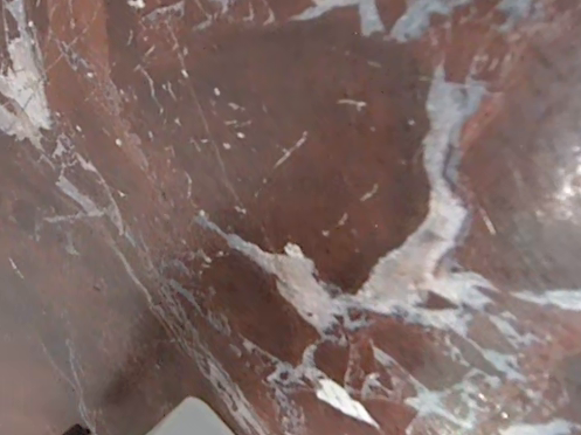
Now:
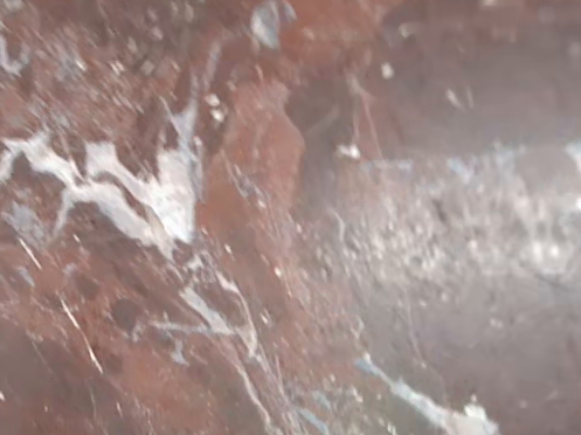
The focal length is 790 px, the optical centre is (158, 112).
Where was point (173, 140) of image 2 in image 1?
[14, 28]
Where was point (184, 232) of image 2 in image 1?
[44, 119]
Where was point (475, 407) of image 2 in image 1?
[291, 245]
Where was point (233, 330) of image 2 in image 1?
[102, 211]
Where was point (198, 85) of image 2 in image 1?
out of view
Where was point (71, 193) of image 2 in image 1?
out of view
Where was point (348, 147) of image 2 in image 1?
out of view
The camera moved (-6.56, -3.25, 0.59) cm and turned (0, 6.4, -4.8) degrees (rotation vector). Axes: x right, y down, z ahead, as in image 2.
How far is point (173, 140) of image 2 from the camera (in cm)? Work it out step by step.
In image 1: (14, 28)
Lens distortion: small
Without the rotation = (14, 28) rotated by (0, -6.4, 4.8) degrees = (-72, 10)
Disparity in x = -72 - 173 = -245 px
Pixels from centre = -72 - 158 = -230 px
Depth = (focal length * move right - pixels from centre * move ahead) / disparity = (790 * (-6.56) - (-230) * 0.59) / (-245) = (-5182.4 - (-135.7)) / (-245) = -5046.7 / (-245) = 20.6 cm
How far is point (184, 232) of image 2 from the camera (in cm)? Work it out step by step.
In image 1: (44, 119)
Lens distortion: small, but non-square pixels can throw off triangulation
Depth ≈ 21.8 cm
